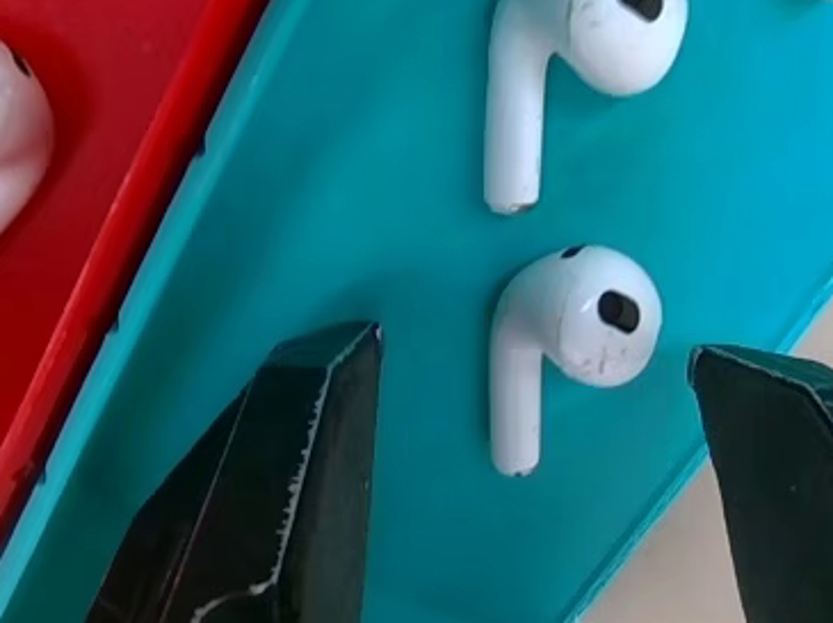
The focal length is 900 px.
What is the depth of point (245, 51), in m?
0.08
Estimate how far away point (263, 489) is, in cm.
6.9
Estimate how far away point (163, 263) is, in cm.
7.5
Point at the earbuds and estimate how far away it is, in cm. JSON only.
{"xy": [562, 332], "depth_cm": 9.6}
